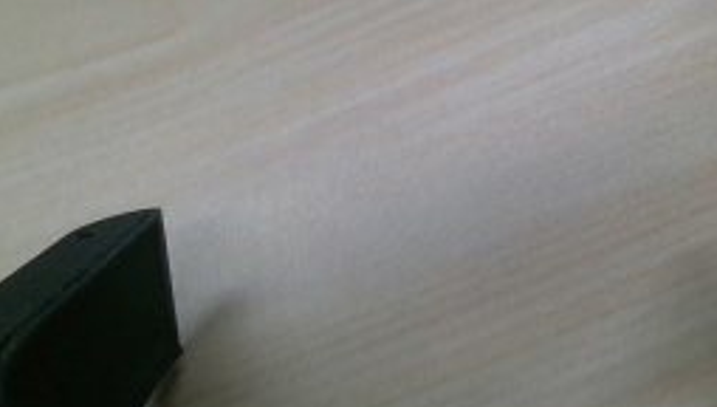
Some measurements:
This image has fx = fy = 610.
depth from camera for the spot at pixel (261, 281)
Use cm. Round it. Roughly 10 cm.
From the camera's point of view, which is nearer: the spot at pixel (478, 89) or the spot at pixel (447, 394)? The spot at pixel (447, 394).
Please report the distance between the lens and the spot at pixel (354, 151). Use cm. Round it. Roughly 11 cm.
